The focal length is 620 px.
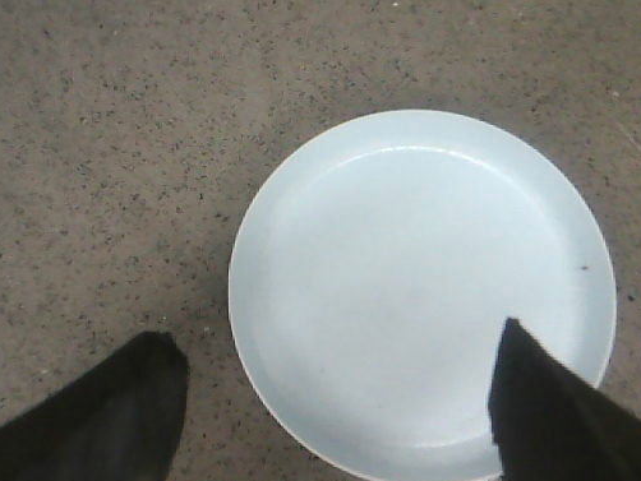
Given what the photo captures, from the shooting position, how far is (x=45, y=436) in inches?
3.07

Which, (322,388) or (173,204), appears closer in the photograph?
(322,388)

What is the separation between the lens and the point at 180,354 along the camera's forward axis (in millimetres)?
112

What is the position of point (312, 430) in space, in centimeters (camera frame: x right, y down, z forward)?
(-0.4, 8.6, 28.3)

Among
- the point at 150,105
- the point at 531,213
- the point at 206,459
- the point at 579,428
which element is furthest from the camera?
the point at 150,105

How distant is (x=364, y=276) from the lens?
1.030 ft

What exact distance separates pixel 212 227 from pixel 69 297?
7.7 cm

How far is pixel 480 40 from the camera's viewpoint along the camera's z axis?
1.174 ft

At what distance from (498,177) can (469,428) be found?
12.7 cm

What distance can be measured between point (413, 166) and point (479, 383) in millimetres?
115

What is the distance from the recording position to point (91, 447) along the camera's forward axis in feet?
0.272

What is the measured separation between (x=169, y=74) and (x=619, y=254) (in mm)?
261

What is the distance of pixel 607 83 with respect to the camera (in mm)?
350

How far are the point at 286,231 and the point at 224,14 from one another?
0.453 ft

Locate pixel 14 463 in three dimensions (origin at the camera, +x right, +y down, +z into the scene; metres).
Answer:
(-0.034, 0.025, 0.072)

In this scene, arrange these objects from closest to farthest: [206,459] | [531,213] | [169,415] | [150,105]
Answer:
[169,415] < [206,459] < [531,213] < [150,105]

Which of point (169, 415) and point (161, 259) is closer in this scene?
point (169, 415)

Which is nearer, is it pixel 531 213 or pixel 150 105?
pixel 531 213

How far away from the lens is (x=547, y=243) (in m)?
0.317

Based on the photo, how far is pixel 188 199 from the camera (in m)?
0.330

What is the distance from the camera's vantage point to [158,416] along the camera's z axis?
0.102 meters

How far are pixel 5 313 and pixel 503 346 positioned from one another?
27.7 centimetres

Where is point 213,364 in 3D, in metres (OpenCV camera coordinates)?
(-0.052, 0.060, 0.307)
